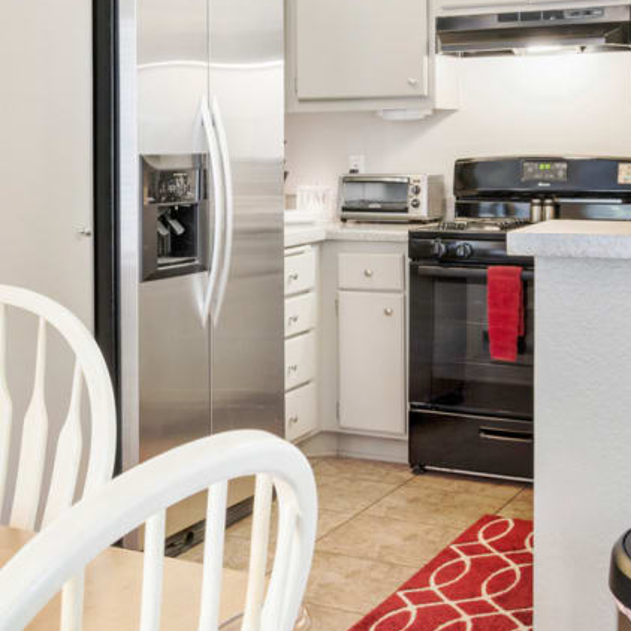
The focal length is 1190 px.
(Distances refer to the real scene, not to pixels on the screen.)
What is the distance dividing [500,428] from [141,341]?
168 cm

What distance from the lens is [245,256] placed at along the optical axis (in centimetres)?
397

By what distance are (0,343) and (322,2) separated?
11.9ft

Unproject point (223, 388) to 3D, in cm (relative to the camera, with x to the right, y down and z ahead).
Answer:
(-30, 24, 388)

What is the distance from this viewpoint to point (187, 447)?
2.51ft

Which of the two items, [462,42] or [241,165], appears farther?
[462,42]

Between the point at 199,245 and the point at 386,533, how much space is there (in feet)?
3.67

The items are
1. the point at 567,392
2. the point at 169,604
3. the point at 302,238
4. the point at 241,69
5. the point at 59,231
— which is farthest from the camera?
the point at 302,238

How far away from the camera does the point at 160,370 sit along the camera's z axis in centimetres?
356

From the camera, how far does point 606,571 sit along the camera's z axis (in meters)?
2.10

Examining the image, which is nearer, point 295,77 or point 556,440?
point 556,440

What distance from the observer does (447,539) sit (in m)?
3.89

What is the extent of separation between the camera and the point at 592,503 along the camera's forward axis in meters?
2.10

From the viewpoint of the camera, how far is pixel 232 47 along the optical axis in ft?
12.5

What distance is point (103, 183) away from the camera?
3.44 meters

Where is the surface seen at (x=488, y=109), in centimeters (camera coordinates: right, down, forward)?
(74, -88, 512)

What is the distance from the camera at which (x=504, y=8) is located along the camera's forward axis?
473cm

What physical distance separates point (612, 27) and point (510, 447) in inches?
64.6

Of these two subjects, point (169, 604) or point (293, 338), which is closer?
point (169, 604)

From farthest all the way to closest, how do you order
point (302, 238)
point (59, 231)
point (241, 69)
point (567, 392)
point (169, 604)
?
point (302, 238) → point (241, 69) → point (59, 231) → point (567, 392) → point (169, 604)

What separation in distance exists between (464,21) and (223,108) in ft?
4.68

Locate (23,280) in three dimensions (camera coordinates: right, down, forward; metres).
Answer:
(-0.79, -0.09, 3.14)

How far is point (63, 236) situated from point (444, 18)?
2196 mm
